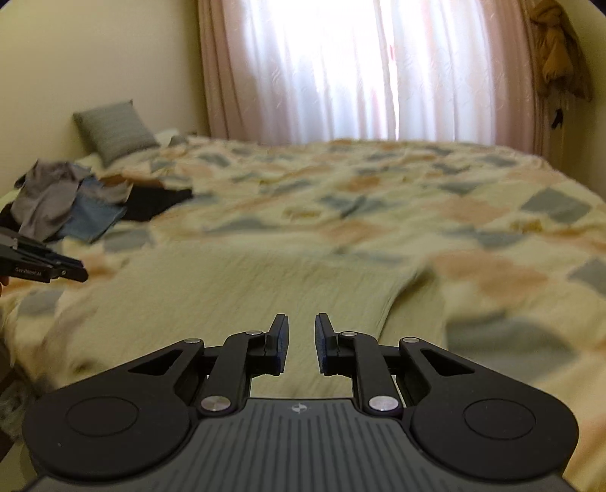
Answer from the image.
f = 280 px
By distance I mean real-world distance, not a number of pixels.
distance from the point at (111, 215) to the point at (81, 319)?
Around 45.9 centimetres.
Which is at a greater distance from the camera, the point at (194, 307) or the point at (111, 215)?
The point at (111, 215).
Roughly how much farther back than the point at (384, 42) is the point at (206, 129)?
Around 74.3 centimetres.
